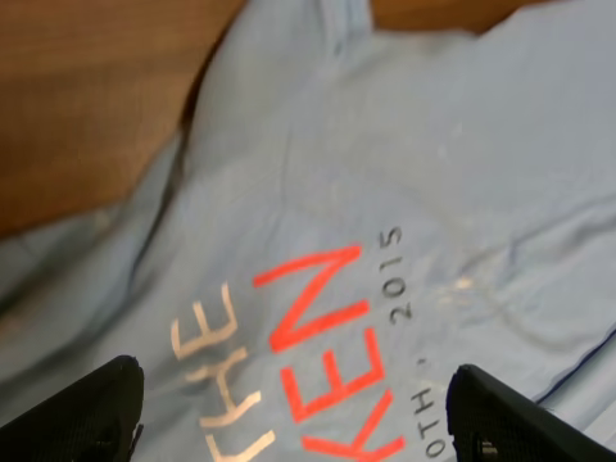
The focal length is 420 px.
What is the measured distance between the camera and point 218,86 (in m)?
0.182

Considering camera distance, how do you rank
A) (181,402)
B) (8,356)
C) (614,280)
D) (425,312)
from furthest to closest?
(614,280) → (425,312) → (181,402) → (8,356)

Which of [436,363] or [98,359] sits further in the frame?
[436,363]

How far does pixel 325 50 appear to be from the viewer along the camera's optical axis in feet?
0.665

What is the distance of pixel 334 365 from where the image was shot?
8.43 inches

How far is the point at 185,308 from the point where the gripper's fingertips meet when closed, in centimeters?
10.0

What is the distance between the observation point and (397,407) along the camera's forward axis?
23.3cm

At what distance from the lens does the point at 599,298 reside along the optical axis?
12.03 inches

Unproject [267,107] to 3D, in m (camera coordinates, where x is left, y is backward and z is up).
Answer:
(0.019, -0.192, 0.057)

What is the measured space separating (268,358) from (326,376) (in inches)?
1.34

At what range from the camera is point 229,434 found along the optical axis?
0.631 ft

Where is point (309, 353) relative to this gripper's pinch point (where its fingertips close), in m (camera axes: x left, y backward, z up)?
(-0.004, -0.113, -0.027)

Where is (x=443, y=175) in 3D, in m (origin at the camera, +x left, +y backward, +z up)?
(-0.077, -0.238, 0.032)

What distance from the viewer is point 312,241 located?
206mm

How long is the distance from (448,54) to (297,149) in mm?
109

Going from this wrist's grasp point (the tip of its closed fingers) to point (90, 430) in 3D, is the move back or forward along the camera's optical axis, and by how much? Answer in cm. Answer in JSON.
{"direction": "back", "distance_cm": 2.3}

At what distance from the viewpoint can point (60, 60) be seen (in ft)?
0.513

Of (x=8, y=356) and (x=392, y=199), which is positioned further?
(x=392, y=199)

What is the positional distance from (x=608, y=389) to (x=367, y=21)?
12.35 inches

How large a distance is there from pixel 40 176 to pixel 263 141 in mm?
92

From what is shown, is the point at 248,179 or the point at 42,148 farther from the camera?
the point at 248,179

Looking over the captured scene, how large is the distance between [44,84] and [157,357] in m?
0.118

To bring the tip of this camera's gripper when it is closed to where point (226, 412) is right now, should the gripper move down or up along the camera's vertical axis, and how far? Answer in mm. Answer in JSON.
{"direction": "down", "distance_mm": 50}

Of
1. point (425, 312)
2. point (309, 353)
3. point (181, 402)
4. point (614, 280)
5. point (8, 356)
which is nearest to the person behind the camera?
point (8, 356)

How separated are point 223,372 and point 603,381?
0.287 m

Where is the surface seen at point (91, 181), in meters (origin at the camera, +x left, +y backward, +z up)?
(0.086, -0.163, 0.020)

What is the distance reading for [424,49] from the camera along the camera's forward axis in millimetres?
227
